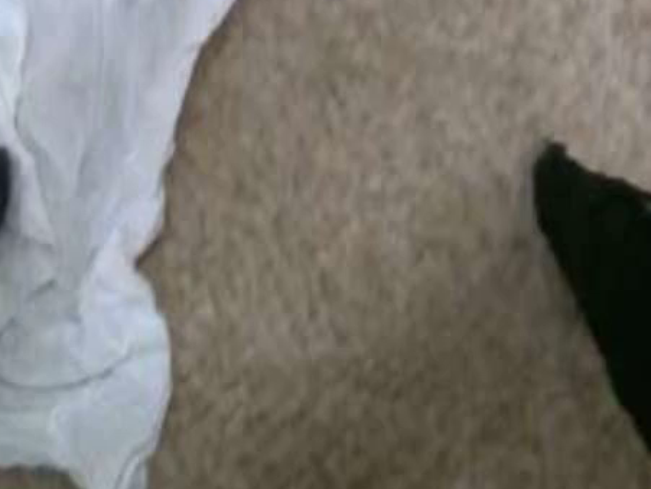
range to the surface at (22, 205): 117 mm.
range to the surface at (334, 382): 116 mm.
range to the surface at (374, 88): 129 mm.
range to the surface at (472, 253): 123 mm.
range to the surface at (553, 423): 117 mm.
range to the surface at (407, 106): 128 mm.
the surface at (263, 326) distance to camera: 117 mm.
